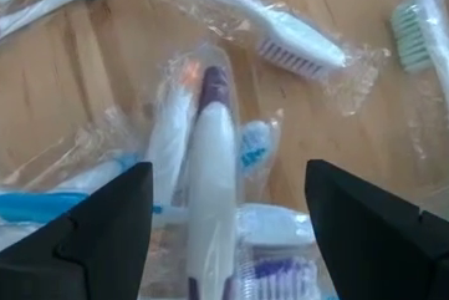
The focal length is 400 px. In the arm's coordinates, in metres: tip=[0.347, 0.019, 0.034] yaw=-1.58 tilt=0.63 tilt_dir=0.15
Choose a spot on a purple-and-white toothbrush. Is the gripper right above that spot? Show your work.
Purple-and-white toothbrush: pixel (209, 174)
Where the gripper would land: (239, 179)
Gap right in the picture ≈ -0.009 m
Gap up in the picture ≈ 0.002 m
Picture right, in the arm's axes = (cos(yaw), sin(yaw)) = (cos(-1.58), sin(-1.58)) = (-0.009, -1.000)
Picture up, in the arm's axes = (-sin(yaw), cos(yaw)) = (1.000, -0.009)
Move = gap right · picture right + gap up · picture up = -0.009 · (-0.009, -1.000) + 0.002 · (1.000, -0.009) = (0.002, 0.009) m
Target = tip + move = (0.347, 0.019) + (0.002, 0.009) = (0.349, 0.028) m
Length of the move = √(0.002² + 0.009²) = 0.009 m
Lined up (within 0.02 m)? 0.009 < 0.02, so yes
